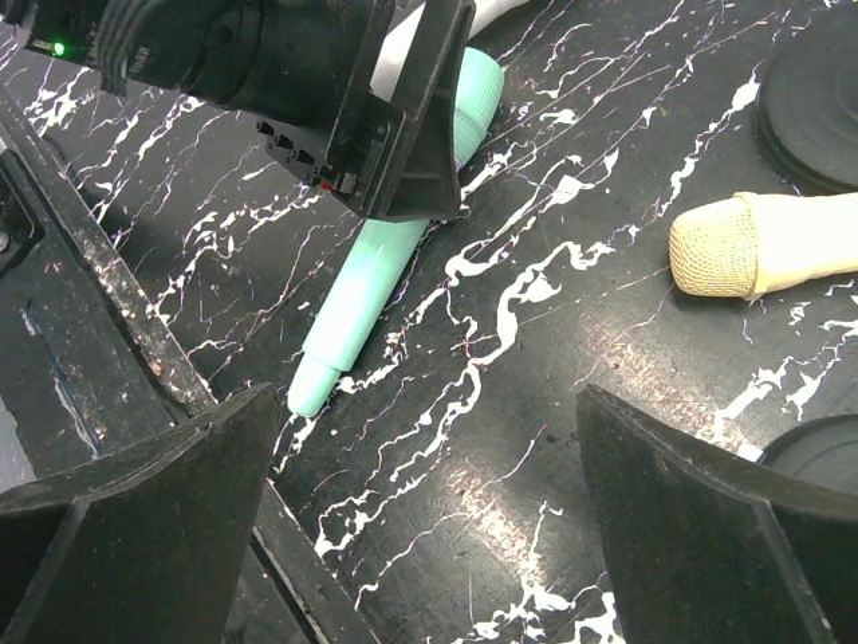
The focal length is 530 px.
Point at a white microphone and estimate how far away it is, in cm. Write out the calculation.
Location: (748, 244)
Opposite edges: (763, 195), (763, 293)
Size in pixels = 293 - 195 = 98 px
Physical size: about 4.3 cm
Depth = focal length * physical size / size in pixels = 530 * 4.3 / 98 = 23.3 cm
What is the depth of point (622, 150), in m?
0.300
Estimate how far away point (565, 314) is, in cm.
29.0
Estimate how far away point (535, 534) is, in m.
0.271
